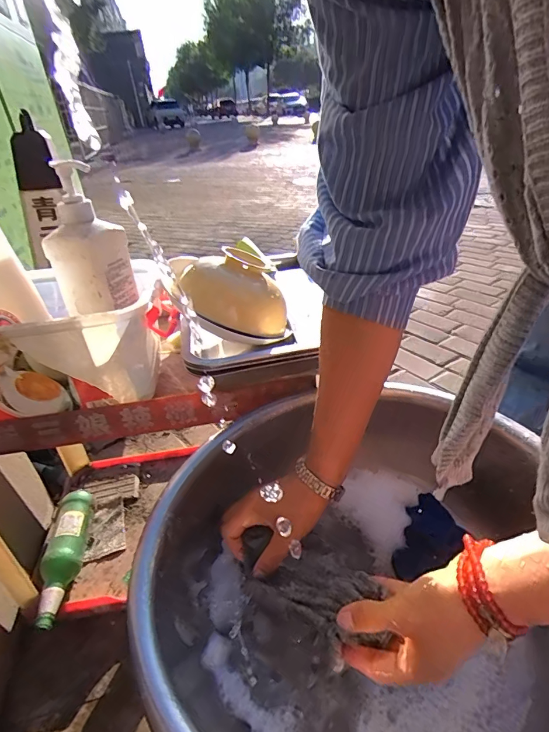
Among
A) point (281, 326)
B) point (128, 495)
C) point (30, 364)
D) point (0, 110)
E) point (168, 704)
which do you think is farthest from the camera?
point (0, 110)

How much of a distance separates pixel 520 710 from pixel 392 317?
324mm

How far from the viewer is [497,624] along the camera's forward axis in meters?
0.242

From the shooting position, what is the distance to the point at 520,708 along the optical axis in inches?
12.54

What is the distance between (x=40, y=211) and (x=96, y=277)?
68.0 centimetres

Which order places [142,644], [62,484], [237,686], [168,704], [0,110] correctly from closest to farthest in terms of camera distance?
[168,704], [142,644], [237,686], [62,484], [0,110]

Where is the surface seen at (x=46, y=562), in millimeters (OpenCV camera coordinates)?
(-409, 352, 737)

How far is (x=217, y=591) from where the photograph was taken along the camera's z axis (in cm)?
41.9

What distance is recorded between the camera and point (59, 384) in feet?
1.612

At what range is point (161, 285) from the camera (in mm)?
536

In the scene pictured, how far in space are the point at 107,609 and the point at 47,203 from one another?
3.080 ft

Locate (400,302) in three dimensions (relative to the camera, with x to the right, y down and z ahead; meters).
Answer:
(0.111, -0.056, 0.362)

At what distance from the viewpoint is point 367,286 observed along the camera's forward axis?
0.312 meters

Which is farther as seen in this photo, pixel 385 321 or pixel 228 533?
pixel 228 533

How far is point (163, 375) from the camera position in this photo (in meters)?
0.609

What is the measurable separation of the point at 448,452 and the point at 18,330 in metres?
0.432

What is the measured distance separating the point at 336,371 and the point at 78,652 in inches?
26.49

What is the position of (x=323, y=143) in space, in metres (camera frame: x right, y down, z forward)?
(0.036, -0.164, 0.303)

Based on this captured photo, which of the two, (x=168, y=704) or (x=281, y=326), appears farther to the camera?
(x=281, y=326)

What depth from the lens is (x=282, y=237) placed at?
284.2cm

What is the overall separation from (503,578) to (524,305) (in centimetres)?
17.1

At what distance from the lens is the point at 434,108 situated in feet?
0.845

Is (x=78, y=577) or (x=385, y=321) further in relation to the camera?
(x=78, y=577)
